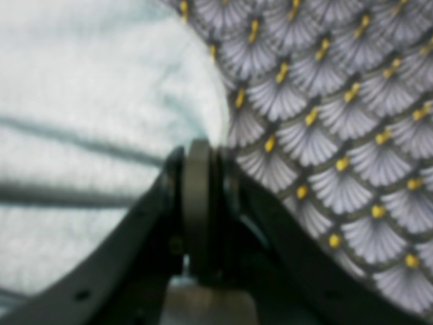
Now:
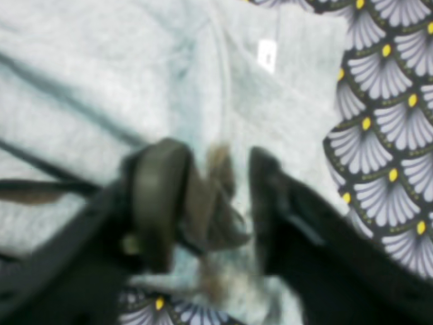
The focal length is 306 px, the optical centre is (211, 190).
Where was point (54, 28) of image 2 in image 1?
out of view
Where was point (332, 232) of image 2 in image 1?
on the gripper
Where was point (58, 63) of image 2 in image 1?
out of view
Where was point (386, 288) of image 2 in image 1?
on the gripper
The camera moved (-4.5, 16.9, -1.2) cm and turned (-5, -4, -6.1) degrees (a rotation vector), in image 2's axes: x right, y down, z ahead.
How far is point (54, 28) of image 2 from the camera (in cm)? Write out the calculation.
In image 1: out of view, so can't triangulate
Depth by eye ≈ 13.2 cm
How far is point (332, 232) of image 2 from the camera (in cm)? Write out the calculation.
In image 1: it moves with the camera, so can't triangulate
Depth by eye ≈ 7.2 cm
